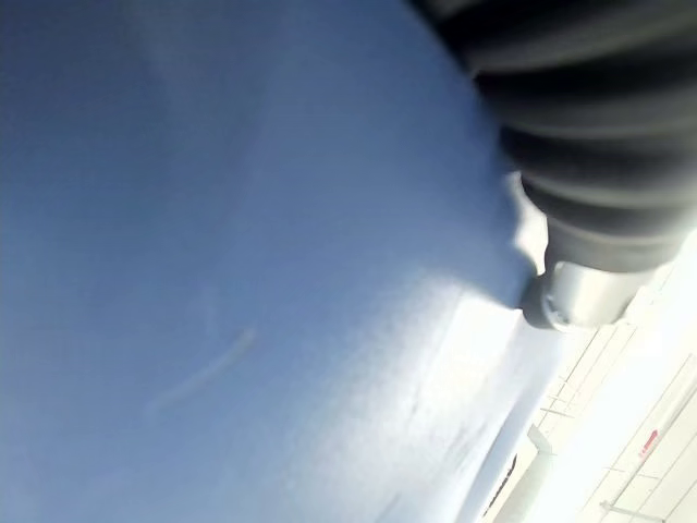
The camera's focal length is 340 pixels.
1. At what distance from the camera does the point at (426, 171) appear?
around 0.085m
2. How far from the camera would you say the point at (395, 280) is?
around 0.091m
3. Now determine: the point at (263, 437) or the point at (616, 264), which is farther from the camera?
the point at (616, 264)
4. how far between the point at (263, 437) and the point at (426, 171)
around 0.077m
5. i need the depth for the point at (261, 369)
around 0.076m
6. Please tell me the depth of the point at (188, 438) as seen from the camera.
around 0.074m
